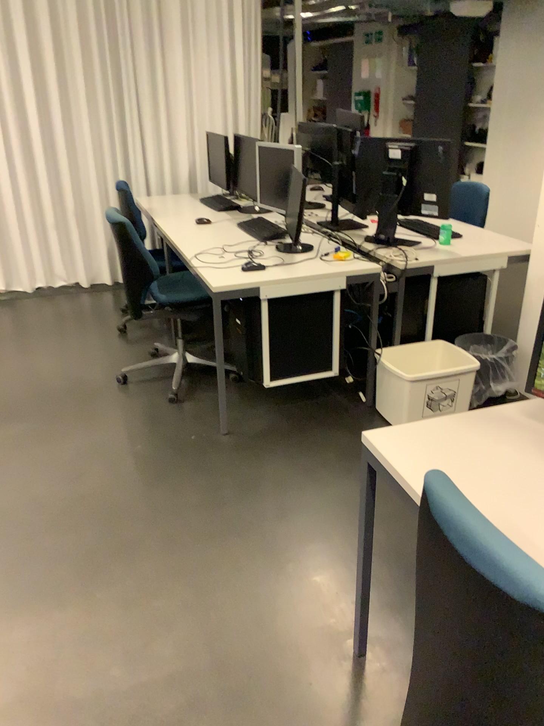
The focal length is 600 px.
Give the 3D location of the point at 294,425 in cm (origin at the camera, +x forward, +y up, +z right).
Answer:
(290, -34, 11)

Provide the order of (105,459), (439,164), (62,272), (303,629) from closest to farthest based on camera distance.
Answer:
1. (303,629)
2. (105,459)
3. (439,164)
4. (62,272)

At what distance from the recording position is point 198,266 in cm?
288

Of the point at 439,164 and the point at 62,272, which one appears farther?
the point at 62,272

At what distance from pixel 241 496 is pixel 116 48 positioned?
3.56 meters

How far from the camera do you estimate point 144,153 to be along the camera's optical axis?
4715 millimetres

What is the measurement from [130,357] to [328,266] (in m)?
1.50

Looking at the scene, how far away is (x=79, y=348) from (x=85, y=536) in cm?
182

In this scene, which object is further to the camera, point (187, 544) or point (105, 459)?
point (105, 459)

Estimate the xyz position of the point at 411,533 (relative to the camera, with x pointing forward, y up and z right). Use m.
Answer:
(2.12, -0.63, 0.49)

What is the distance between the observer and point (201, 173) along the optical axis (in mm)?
4863

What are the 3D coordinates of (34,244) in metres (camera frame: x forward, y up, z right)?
(4.69, 0.86, -1.84)

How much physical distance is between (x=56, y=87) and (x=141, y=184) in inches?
35.0

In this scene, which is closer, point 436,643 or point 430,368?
point 436,643

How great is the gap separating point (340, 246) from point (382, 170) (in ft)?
1.52

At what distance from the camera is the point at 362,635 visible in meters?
1.60

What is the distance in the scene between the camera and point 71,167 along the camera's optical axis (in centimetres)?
461

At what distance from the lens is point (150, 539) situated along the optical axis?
2186 mm

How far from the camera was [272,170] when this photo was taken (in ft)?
11.5

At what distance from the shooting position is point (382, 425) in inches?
113

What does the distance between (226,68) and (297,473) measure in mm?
3535

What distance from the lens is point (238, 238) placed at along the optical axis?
3203 mm

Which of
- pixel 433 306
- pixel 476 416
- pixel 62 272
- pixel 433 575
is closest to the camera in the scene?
pixel 433 575
